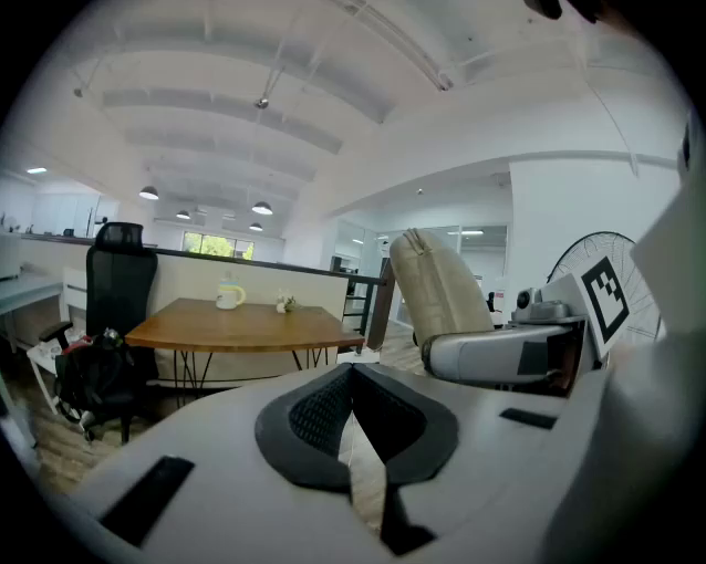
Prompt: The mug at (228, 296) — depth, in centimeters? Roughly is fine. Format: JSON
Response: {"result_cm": 80}

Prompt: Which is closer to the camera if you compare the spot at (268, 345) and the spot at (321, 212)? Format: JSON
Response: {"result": "spot at (268, 345)"}

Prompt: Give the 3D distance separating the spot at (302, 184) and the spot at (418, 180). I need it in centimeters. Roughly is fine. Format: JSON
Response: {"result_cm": 404}

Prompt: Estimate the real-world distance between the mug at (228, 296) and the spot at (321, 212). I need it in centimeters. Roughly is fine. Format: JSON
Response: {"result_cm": 329}

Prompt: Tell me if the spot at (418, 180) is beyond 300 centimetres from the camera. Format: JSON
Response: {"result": false}

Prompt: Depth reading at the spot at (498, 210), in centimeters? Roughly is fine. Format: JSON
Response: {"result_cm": 235}

